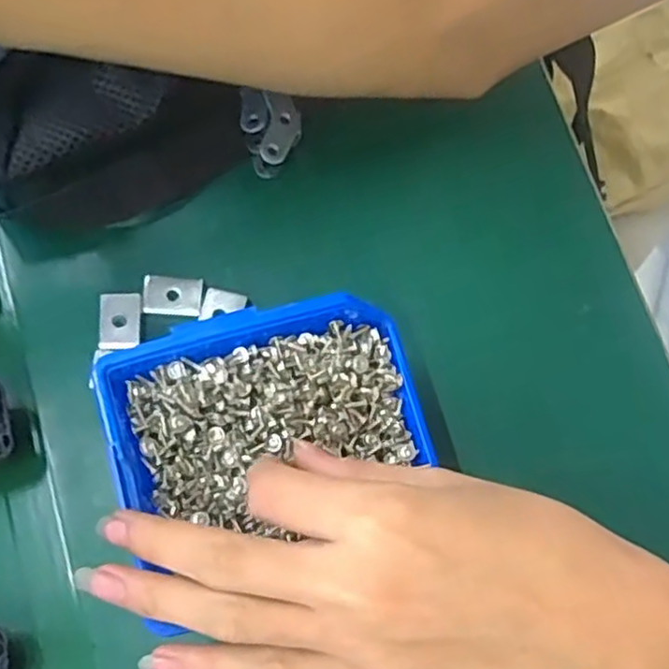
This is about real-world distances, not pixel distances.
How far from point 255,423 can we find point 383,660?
11.6 centimetres

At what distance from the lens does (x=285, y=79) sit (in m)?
0.335

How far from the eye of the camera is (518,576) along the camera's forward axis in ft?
0.613

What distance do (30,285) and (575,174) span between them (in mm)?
273

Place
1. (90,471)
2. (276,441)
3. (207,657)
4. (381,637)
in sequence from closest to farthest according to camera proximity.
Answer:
(381,637) → (207,657) → (276,441) → (90,471)

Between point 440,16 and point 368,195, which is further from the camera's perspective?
point 368,195

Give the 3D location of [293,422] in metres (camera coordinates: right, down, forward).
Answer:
(-0.017, 0.038, 0.278)

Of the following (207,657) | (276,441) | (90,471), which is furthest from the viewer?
(90,471)

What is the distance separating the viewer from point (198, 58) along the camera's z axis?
31.7cm

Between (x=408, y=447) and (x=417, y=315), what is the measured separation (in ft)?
0.304

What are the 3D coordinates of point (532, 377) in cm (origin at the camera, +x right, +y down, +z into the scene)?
(9.8, 2.4, 34.0)

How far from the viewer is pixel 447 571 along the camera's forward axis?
18.7cm

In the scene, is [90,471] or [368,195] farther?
[368,195]

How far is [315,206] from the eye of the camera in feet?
1.238

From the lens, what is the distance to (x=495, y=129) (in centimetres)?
36.9

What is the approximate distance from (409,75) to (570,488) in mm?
205

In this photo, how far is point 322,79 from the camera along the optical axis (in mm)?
339

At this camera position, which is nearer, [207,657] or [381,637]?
[381,637]

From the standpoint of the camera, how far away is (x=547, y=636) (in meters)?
0.187

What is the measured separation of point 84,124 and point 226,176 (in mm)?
69

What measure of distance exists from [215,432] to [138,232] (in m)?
0.137

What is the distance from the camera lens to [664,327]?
1.321 ft

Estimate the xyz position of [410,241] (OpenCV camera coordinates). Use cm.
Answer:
(3.8, -4.2, 36.0)
